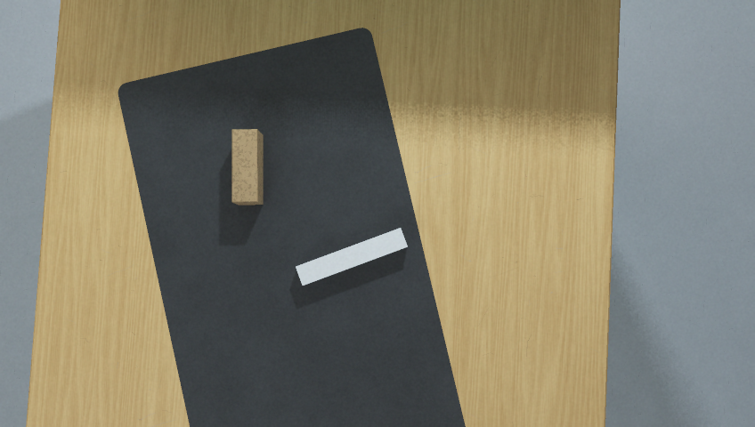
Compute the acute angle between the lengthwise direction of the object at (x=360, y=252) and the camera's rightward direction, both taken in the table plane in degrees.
approximately 20°
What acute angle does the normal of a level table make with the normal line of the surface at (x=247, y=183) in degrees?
approximately 0°
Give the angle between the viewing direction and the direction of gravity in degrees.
approximately 4°
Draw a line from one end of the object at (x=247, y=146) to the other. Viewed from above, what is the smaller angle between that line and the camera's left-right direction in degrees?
approximately 89°
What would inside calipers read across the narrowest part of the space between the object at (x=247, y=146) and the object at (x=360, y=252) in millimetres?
approximately 79 millimetres
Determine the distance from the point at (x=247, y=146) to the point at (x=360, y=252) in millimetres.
approximately 167 millimetres
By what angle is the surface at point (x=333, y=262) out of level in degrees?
approximately 0°
